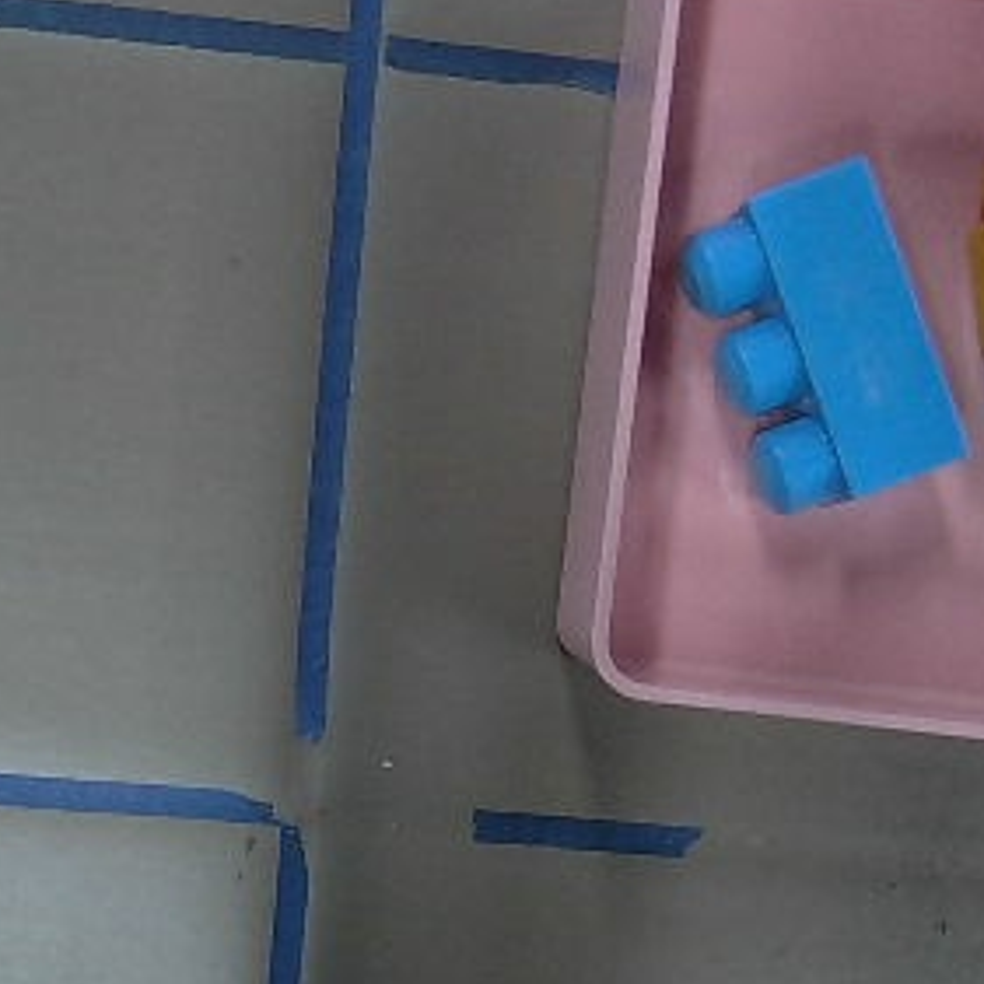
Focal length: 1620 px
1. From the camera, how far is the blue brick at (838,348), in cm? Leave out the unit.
48.5
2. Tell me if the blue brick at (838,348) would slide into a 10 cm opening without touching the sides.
Yes.
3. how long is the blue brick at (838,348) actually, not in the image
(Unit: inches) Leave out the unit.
3.7
